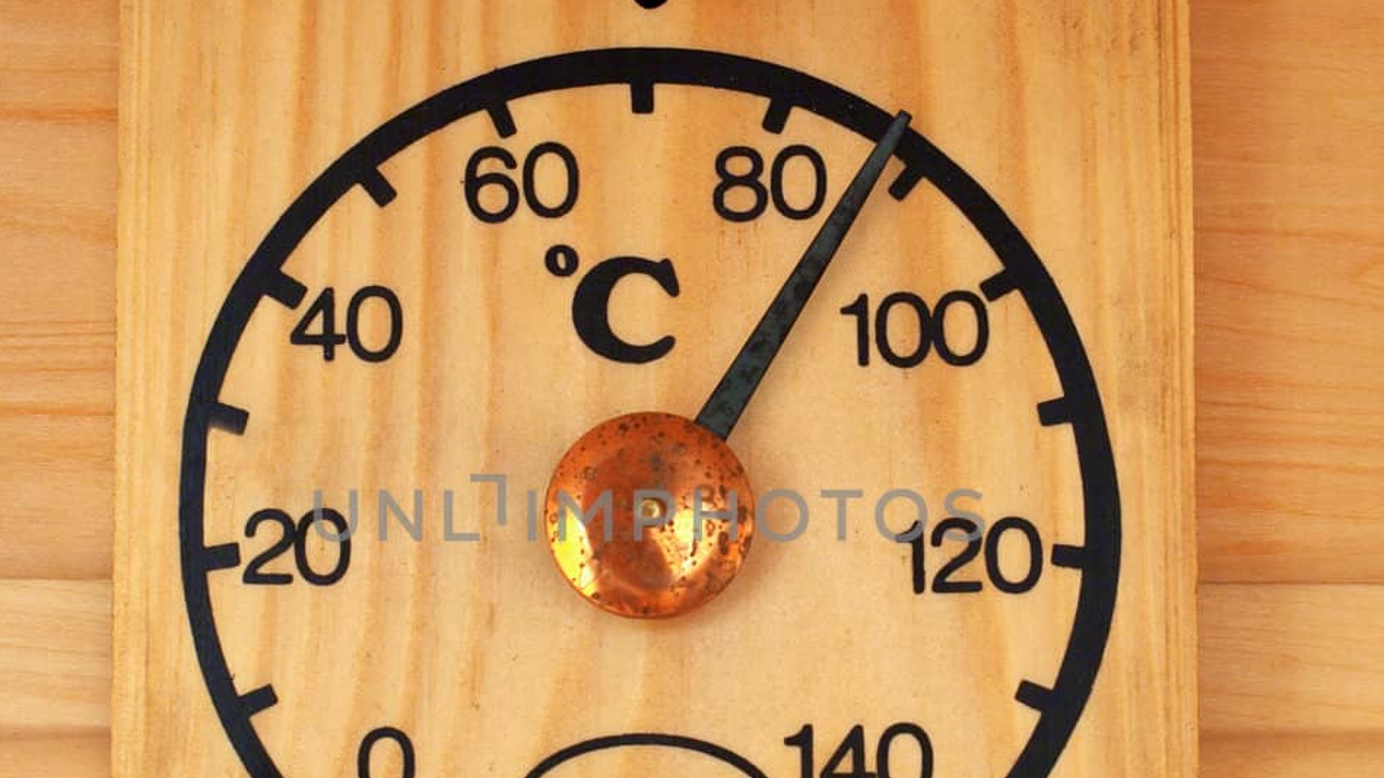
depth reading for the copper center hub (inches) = 18
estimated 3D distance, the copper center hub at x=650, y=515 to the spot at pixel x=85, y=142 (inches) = 4
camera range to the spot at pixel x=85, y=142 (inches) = 19
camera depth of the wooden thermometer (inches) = 18
